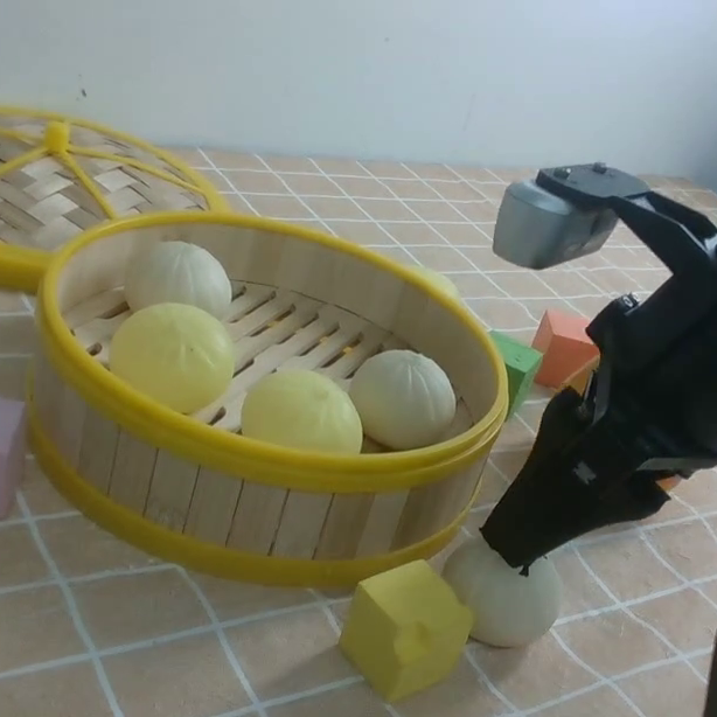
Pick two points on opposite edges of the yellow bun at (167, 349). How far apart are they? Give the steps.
Physical size ~ 5.3 cm
Endpoints: (121, 325), (229, 382)
Apparent size = sqrt((229 - 121)**2 + (382 - 325)**2) = 122 px
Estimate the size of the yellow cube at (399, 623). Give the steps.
Physical size ~ 5.0 cm
Endpoints: (363, 580), (443, 676)
Apparent size = sqrt((443 - 363)**2 + (676 - 580)**2) = 125 px
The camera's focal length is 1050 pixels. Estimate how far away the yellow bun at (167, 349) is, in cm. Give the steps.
Depth = focal length * physical size / apparent size = 1050 * 5.3 / 122 = 45.6 cm
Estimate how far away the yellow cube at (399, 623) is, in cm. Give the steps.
Depth = focal length * physical size / apparent size = 1050 * 5.0 / 125 = 42.0 cm
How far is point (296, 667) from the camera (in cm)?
40.2
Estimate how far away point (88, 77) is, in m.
0.74
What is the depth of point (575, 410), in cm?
40.0
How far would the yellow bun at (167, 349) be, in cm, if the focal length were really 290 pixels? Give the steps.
Depth = focal length * physical size / apparent size = 290 * 5.3 / 122 = 12.6 cm
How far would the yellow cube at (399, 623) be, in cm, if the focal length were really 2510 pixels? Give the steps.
Depth = focal length * physical size / apparent size = 2510 * 5.0 / 125 = 100.4 cm
